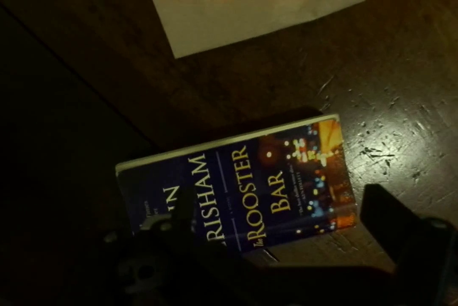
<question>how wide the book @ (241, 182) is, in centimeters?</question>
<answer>9.9 centimeters.</answer>
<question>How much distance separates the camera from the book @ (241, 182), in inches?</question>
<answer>10.3 inches.</answer>
